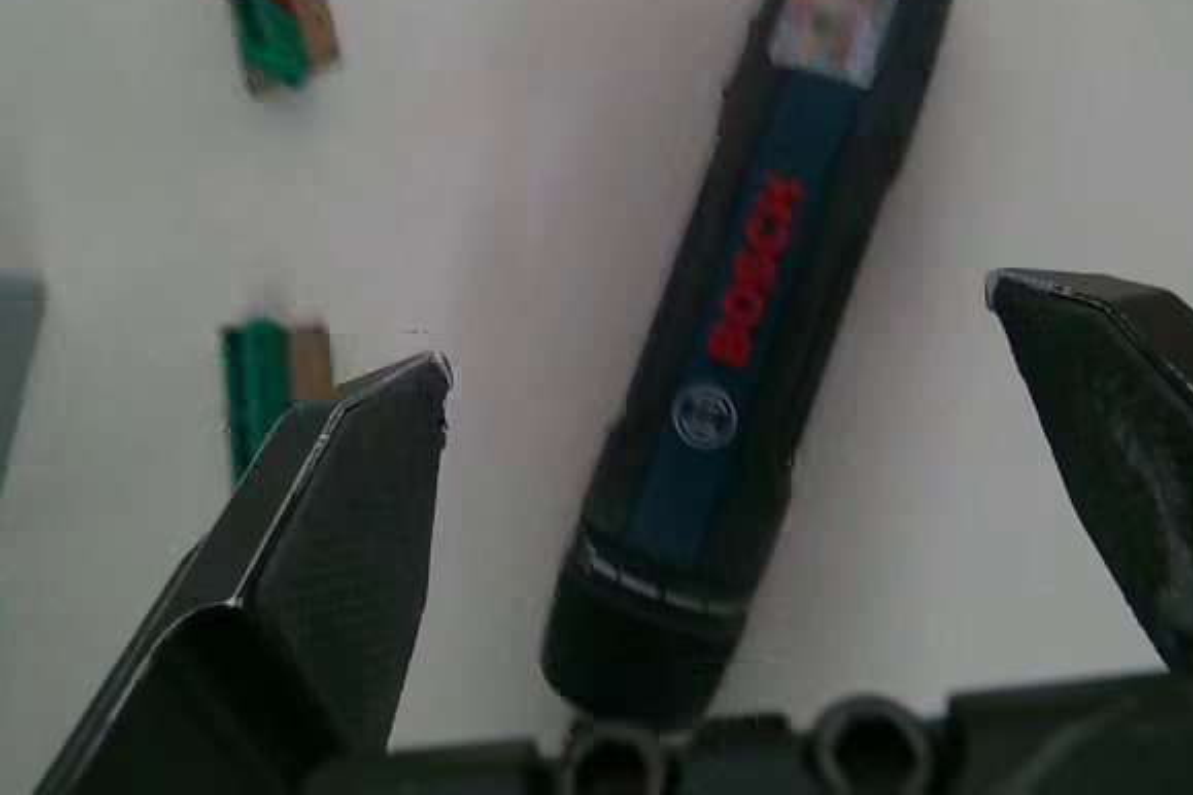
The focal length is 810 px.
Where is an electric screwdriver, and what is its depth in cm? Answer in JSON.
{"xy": [689, 495], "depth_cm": 14.3}
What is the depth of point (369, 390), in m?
0.085
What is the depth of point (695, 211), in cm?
15.7
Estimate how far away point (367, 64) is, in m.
0.198
